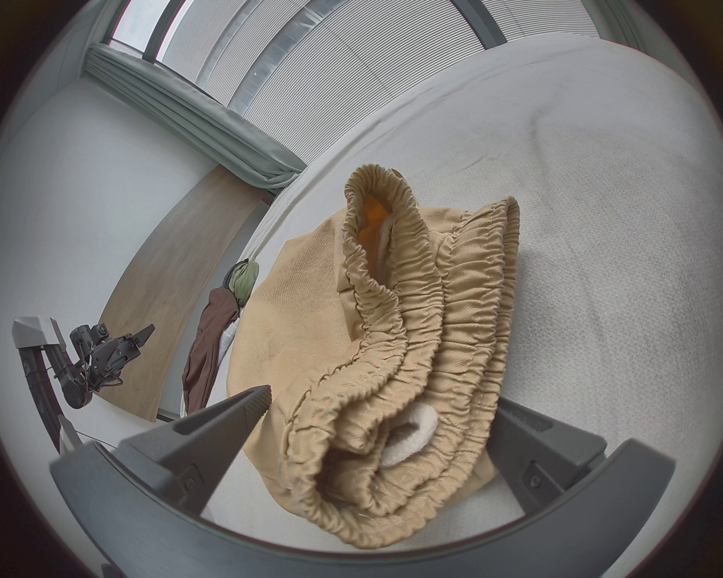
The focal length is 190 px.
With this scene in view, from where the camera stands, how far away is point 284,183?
109.8 cm

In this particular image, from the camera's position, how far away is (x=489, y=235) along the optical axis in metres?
0.069

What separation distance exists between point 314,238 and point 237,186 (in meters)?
1.310

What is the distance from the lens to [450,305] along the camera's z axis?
7.5cm

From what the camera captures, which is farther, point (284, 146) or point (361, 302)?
point (284, 146)

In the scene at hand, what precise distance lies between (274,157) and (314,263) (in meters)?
1.249

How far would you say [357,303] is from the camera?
101mm

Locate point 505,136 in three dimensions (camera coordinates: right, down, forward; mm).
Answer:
(126, -134, 116)

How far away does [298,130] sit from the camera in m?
0.934

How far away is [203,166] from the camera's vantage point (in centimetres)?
90.6

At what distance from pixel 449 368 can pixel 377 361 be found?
2.7 centimetres

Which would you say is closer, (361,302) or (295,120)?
(361,302)

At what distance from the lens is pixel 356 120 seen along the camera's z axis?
879 millimetres

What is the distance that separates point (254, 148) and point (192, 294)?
90.5 cm

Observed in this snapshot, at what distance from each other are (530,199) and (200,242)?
1215mm

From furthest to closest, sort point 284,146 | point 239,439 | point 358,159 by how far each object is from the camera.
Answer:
point 284,146, point 358,159, point 239,439

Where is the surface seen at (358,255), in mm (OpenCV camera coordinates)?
(-1, -15, 85)

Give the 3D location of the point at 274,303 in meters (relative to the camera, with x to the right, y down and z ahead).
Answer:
(-0.087, 0.014, 0.188)

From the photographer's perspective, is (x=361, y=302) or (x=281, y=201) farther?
(x=281, y=201)

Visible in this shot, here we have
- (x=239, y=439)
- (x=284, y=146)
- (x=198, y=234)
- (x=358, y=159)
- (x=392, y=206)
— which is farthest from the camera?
(x=284, y=146)

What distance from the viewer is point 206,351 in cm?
38.1

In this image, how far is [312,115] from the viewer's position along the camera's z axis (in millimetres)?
863

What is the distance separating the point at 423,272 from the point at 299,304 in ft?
0.393
